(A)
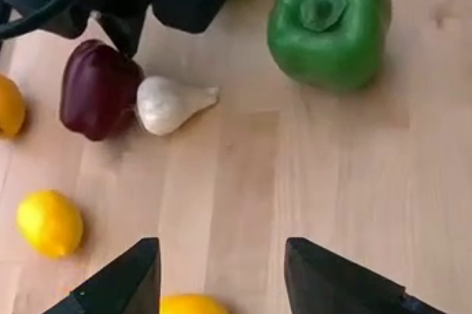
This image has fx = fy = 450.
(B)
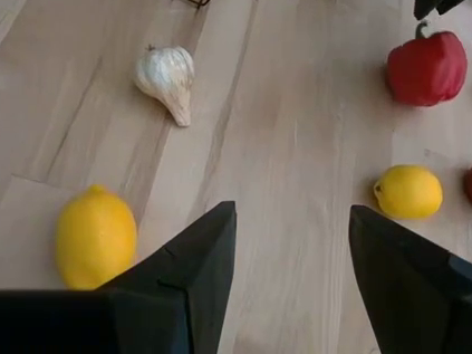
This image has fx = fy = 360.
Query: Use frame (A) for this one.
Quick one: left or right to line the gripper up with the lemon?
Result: Left.
